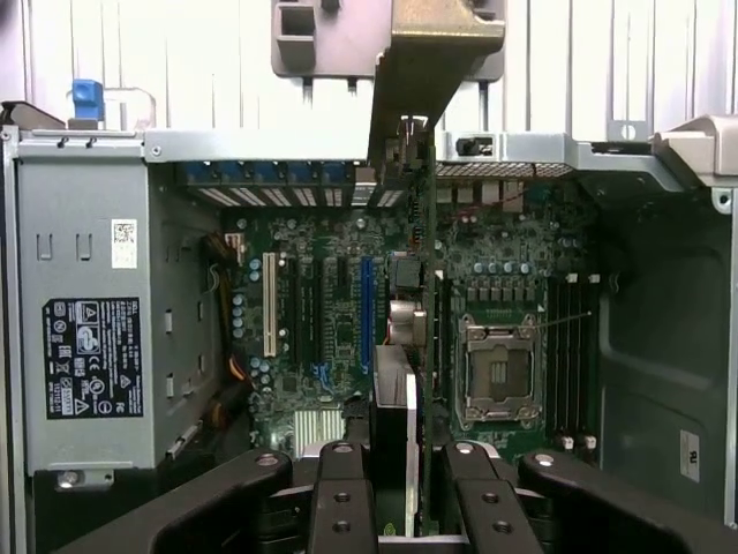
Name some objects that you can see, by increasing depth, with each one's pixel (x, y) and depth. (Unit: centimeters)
1. gray plastic part: [70, 186]; 23.4 cm
2. blue connector: [87, 95]; 23.7 cm
3. gray plastic part: [707, 146]; 25.2 cm
4. white PCI slot: [270, 331]; 37.2 cm
5. blue connector: [321, 371]; 38.0 cm
6. black RAM slot: [317, 264]; 38.0 cm
7. blue PCIe slot: [367, 329]; 38.3 cm
8. black RAM slot: [293, 305]; 38.3 cm
9. green motherboard: [311, 294]; 38.5 cm
10. black RAM slot: [444, 366]; 39.2 cm
11. silver CPU socket: [501, 372]; 39.6 cm
12. black RAM slot: [575, 290]; 39.6 cm
13. black RAM slot: [563, 343]; 39.8 cm
14. gray plastic part: [347, 40]; 39.8 cm
15. black RAM slot: [551, 404]; 40.0 cm
16. black RAM slot: [588, 424]; 40.2 cm

